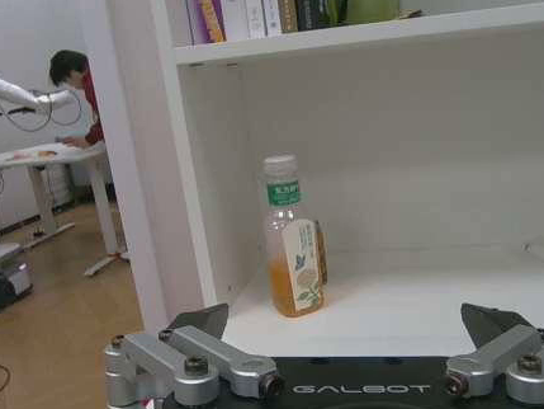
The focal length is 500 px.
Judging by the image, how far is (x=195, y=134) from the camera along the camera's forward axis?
2.038 ft

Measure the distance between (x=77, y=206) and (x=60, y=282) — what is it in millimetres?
2274

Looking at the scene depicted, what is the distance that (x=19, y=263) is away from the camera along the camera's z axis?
2995 millimetres

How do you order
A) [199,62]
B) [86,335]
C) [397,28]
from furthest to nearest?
[86,335] → [199,62] → [397,28]

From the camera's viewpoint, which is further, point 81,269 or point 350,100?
point 81,269

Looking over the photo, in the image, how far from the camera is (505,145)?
73.4 centimetres

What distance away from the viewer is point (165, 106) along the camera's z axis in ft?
2.821

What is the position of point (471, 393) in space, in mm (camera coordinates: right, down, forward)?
(54, 51, 130)

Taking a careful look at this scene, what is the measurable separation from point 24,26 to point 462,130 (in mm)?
5061

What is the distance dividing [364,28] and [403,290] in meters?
0.350

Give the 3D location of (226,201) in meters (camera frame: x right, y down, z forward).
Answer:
(-0.063, -0.004, 0.708)

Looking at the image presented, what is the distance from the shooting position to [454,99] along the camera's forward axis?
0.734m

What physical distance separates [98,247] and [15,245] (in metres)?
0.805

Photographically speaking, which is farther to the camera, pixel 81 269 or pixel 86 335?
pixel 81 269

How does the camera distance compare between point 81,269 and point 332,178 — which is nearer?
point 332,178

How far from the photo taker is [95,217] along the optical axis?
4667mm

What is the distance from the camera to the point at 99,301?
2.772 metres

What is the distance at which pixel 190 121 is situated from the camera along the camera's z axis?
0.611 m

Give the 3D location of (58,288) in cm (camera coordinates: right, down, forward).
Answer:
(-124.1, 49.4, 305.0)

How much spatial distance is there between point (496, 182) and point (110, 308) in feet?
7.633

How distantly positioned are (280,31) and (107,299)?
8.155 ft

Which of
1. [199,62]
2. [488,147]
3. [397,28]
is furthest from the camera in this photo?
[488,147]

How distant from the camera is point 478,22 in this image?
1.613ft
